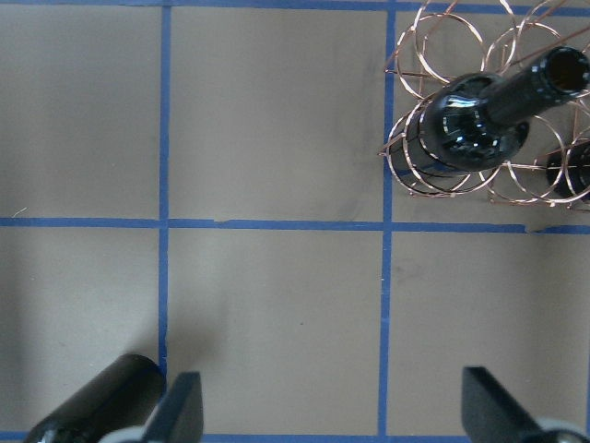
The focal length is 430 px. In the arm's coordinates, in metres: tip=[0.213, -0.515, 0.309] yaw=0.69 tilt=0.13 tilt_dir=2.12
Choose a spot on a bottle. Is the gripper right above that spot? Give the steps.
Bottle: at (472, 126)
Going straight down, the gripper lands at: (304, 280)
Offset right in the picture ≈ 0.112 m
Offset up in the picture ≈ 0.122 m
Picture right, in the arm's axes = (cos(yaw), sin(yaw)) = (cos(0.69), sin(0.69)) = (0.771, 0.637)
Picture up, in the arm's axes = (-sin(yaw), cos(yaw)) = (-0.637, 0.771)
Move = offset right * picture right + offset up * picture up = 0.112 * (0.771, 0.637) + 0.122 * (-0.637, 0.771) = (0.009, 0.165) m
New position = tip + move = (0.213, -0.515) + (0.009, 0.165) = (0.222, -0.350) m
Distance to move = sqrt(0.009^2 + 0.165^2) = 0.165 m
Lined up (within 0.02 m)? 0.165 >= 0.02, so no
